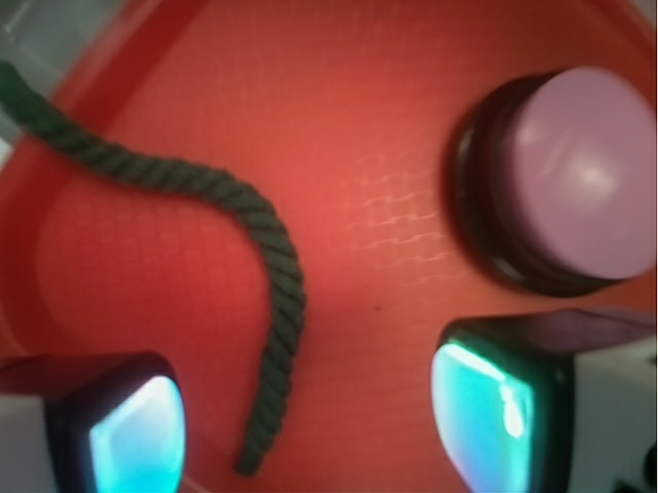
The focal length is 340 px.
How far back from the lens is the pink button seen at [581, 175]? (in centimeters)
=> roughly 9.9 cm
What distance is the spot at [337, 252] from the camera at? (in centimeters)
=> roughly 13.0 cm
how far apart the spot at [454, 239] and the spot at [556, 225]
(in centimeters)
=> roughly 3.8 cm
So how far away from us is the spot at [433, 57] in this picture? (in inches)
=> roughly 5.3 in
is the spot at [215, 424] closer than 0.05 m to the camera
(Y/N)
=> N
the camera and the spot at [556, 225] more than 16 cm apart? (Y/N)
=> N
